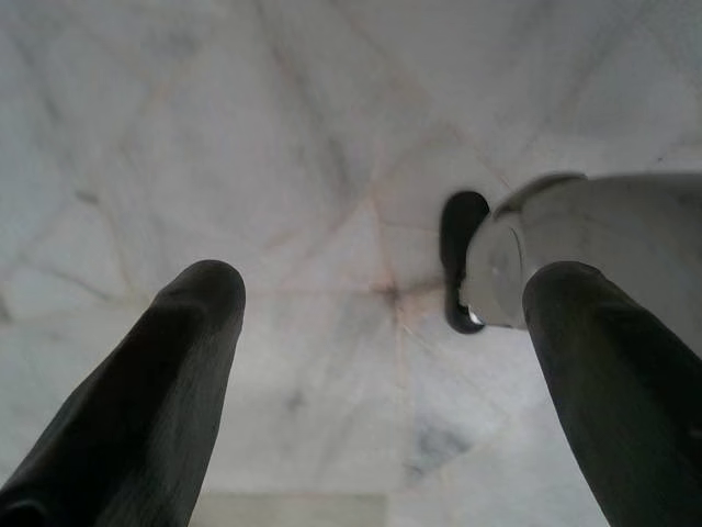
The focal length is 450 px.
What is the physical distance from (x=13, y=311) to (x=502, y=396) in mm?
738

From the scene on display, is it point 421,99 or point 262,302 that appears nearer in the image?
point 421,99

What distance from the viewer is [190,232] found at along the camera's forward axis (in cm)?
63.2

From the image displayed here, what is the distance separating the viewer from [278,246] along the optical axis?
0.624 meters

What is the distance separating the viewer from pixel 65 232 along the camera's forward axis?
2.098ft

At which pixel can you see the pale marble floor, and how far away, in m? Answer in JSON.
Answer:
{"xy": [275, 132], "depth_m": 0.598}

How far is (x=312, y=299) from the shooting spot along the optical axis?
63.1cm

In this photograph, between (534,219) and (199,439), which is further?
(534,219)

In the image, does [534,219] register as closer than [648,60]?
Yes

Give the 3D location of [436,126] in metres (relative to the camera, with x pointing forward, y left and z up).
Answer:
(0.582, -0.105, 0.175)

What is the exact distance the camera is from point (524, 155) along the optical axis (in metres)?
0.581

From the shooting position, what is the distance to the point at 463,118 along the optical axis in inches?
22.76

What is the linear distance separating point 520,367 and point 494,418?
0.086 metres

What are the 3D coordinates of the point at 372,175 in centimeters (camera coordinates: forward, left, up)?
(59.6, -2.3, 11.5)

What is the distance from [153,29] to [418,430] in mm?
665

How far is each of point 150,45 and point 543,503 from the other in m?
0.851

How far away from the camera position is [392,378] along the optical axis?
63.8 cm

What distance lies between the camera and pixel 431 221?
598 millimetres
